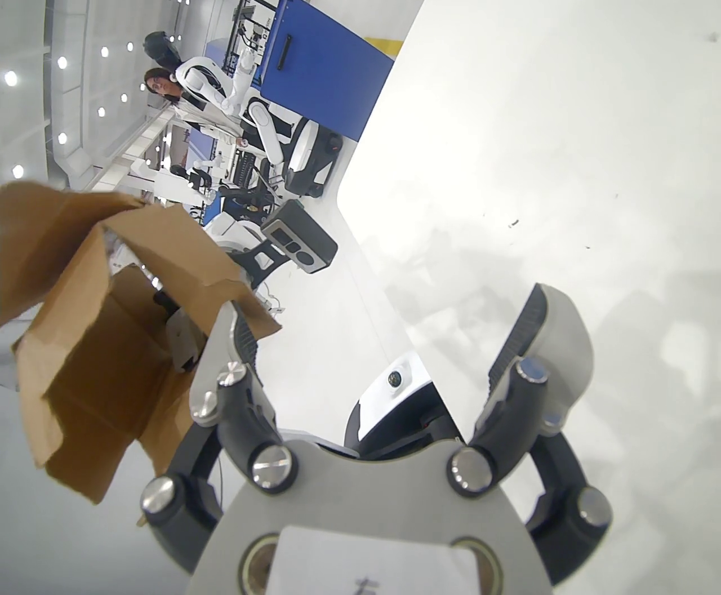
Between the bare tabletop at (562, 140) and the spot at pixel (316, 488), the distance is 34 cm.
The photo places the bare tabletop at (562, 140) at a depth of 26 cm.
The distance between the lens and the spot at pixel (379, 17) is 217 cm.
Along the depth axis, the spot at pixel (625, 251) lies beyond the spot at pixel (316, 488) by 16 cm.
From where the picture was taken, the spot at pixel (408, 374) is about 80 cm away.
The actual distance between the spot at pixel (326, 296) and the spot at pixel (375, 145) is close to 180 cm.
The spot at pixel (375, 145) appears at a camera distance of 56 cm.
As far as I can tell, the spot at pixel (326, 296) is 227 cm from the camera.
